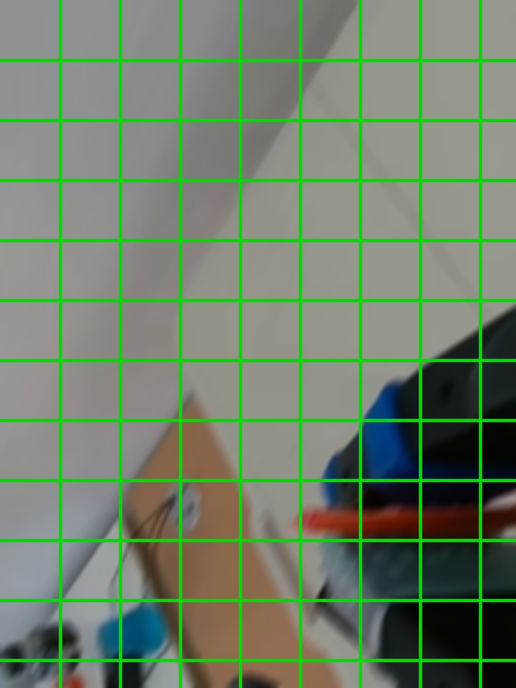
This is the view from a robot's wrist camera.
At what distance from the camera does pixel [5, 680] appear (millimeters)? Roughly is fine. 1558
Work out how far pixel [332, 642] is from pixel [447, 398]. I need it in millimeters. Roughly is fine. 546
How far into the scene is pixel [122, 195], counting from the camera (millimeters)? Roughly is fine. 815
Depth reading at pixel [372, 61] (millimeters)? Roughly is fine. 586
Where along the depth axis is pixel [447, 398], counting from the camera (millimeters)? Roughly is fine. 92
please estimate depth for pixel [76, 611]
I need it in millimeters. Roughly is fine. 1331
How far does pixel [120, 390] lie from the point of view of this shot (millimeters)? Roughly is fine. 1044
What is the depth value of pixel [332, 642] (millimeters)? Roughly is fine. 589
